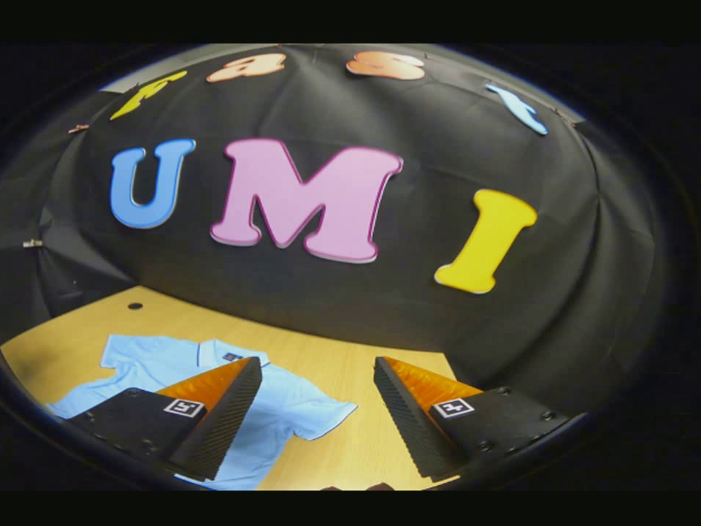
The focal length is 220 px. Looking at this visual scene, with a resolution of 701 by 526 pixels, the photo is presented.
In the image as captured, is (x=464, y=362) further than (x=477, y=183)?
Yes

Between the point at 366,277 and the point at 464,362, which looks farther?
the point at 464,362

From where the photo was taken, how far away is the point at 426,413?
68 millimetres

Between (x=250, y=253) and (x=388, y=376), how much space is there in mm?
447

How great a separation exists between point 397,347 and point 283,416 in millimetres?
420

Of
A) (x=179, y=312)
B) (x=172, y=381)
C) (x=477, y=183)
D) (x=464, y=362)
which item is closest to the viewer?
(x=172, y=381)

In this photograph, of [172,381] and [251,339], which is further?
[251,339]

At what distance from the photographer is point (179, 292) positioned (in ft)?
1.717

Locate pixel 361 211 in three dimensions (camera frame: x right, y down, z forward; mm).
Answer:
(23, -116, 430)

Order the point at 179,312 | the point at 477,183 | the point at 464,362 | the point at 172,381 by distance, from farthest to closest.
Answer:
the point at 464,362 → the point at 179,312 → the point at 477,183 → the point at 172,381

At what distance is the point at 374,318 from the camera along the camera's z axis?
1.847 ft

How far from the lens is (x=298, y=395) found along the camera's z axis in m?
0.367

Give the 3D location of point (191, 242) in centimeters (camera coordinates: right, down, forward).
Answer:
(-39.2, -6.8, 44.6)

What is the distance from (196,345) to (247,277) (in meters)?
0.243

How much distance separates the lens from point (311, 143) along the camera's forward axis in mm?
361

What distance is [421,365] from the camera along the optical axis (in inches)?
23.32

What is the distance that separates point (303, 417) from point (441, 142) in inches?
26.67

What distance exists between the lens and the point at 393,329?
58.4 cm

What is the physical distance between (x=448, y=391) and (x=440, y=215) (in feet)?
1.372

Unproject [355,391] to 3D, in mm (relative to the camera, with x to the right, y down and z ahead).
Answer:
(24, 339, 434)

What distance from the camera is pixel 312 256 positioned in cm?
47.9

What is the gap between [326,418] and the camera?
322 mm

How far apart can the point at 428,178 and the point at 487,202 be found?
0.160m
